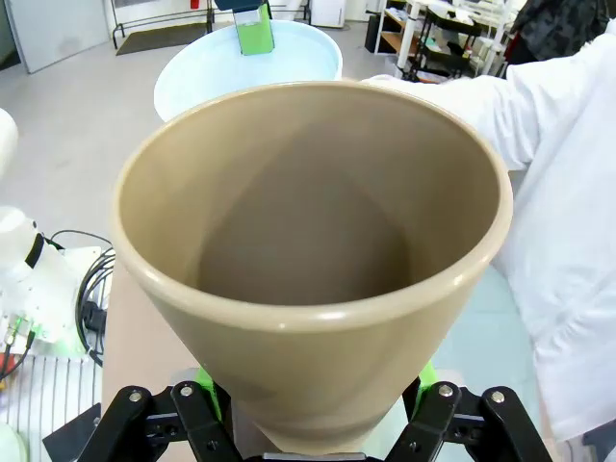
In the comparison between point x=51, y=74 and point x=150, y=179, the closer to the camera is point x=150, y=179.
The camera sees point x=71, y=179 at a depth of 170.5 centimetres.
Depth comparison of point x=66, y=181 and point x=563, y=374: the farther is point x=66, y=181.
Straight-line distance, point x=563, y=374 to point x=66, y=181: 230.4 centimetres.
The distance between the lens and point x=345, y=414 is 8.1 centimetres.
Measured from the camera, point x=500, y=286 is 49.0 centimetres away.
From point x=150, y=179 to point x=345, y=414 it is 7.8 centimetres.
